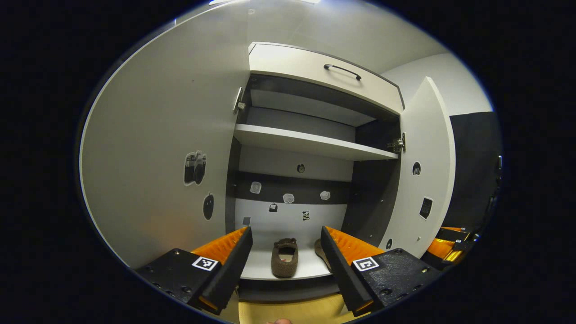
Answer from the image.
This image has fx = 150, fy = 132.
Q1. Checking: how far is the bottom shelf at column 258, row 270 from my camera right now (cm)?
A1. 33.1 cm

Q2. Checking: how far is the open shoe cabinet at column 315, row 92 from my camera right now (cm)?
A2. 35.5 cm

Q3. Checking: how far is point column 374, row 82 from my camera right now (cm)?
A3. 34.0 cm

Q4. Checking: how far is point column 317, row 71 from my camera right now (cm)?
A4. 30.2 cm

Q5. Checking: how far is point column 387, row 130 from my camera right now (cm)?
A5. 42.7 cm

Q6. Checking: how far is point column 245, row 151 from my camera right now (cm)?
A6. 53.4 cm

